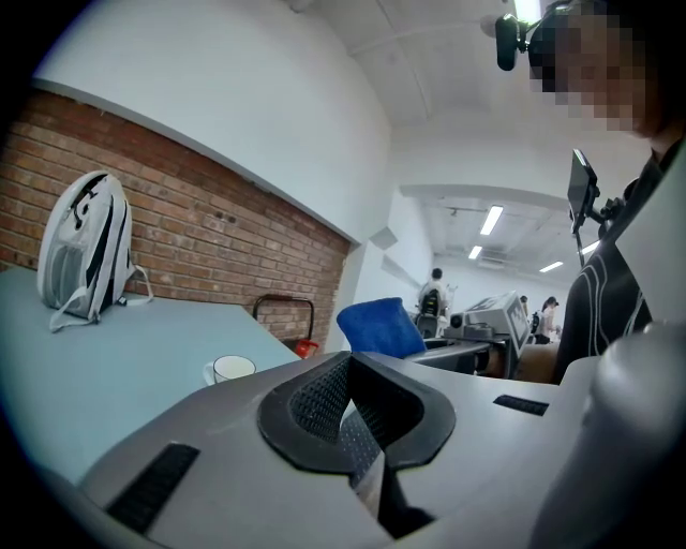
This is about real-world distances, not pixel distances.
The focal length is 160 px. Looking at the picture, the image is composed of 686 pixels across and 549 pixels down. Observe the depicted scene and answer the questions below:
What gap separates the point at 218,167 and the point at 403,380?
1025mm

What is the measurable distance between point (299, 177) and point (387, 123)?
1626 millimetres

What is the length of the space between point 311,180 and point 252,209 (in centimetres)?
40.1

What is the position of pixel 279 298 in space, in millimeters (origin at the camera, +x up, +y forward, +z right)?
(-169, 1023, -458)

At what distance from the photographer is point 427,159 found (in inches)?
55.56

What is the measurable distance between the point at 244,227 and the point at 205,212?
0.224 meters

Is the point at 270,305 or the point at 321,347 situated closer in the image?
the point at 270,305

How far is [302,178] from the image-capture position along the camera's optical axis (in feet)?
2.864

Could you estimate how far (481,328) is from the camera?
0.507ft

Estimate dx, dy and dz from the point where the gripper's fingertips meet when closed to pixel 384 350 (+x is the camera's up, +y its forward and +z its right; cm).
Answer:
(-1.7, 2.8, 2.5)

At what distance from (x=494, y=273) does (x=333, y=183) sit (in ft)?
18.219

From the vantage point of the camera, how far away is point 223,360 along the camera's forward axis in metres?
0.237

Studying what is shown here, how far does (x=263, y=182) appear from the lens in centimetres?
73.1

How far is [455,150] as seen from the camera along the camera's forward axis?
4.116 feet

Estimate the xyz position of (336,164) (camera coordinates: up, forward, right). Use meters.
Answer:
(0.799, 1.060, -0.089)

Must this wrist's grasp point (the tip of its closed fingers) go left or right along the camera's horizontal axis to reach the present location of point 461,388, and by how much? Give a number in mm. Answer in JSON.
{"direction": "right", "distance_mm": 40}

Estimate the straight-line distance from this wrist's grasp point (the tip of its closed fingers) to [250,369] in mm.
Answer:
268

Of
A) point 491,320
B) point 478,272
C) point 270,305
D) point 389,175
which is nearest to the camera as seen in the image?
point 491,320

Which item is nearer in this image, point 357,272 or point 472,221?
point 357,272

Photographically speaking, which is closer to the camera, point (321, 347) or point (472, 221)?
point (321, 347)

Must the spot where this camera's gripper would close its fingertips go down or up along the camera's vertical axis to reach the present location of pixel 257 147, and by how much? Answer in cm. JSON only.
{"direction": "up", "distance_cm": 67.0}

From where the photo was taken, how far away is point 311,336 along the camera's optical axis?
1.261 m

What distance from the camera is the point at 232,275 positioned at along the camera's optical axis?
77.9 centimetres

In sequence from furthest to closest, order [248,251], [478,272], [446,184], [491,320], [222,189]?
[478,272], [446,184], [248,251], [222,189], [491,320]

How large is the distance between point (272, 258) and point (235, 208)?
375mm

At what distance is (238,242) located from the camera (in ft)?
2.553

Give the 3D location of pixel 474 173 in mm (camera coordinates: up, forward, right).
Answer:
(944, 1152, 1186)
